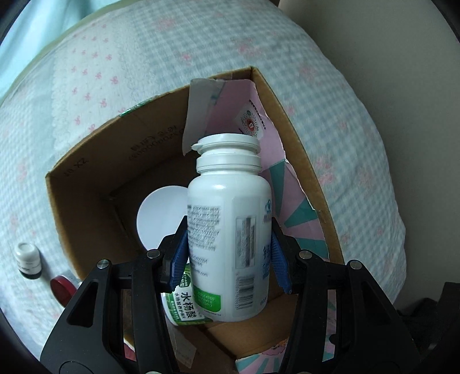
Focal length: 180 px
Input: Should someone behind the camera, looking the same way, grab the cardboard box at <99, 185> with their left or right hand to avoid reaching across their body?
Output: Left
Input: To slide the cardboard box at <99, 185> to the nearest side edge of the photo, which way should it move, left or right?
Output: Left
